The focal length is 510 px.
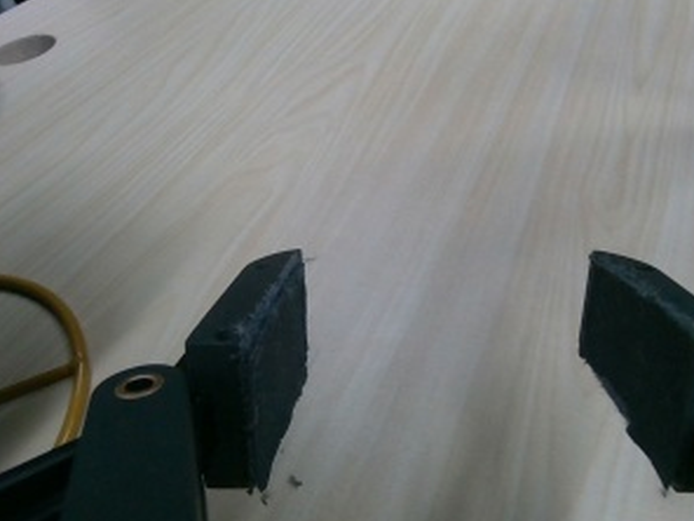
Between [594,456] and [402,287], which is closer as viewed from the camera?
[594,456]

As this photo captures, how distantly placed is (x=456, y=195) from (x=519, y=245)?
4.2 cm

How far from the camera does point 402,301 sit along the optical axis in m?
0.206

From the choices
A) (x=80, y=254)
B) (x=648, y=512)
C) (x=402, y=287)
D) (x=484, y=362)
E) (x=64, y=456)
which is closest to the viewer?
(x=64, y=456)

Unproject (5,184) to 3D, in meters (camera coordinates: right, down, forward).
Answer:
(-0.189, -0.043, 0.304)

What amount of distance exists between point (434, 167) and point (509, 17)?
0.570 ft

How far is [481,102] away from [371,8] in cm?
15.6

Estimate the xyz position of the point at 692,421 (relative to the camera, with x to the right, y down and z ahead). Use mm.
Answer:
(50, 23, 69)

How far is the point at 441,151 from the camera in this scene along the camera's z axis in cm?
26.5

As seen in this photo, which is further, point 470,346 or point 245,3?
point 245,3

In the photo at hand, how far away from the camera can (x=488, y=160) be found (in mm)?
255

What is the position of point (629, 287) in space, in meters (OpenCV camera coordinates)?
(0.049, 0.005, 0.084)

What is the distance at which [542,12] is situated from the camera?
35.1 centimetres

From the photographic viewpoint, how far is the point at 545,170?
244 mm

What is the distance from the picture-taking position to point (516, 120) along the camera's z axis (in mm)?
272

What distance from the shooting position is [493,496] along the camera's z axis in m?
0.152

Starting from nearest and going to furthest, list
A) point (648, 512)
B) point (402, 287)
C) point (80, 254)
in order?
1. point (648, 512)
2. point (402, 287)
3. point (80, 254)

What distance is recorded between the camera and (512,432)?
16.4 cm

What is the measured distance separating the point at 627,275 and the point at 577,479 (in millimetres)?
93

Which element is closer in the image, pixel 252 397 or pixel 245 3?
pixel 252 397

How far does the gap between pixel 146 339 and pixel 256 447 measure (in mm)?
154

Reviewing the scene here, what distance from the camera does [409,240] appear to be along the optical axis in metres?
0.227

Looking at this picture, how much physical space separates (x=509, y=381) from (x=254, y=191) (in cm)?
15.9
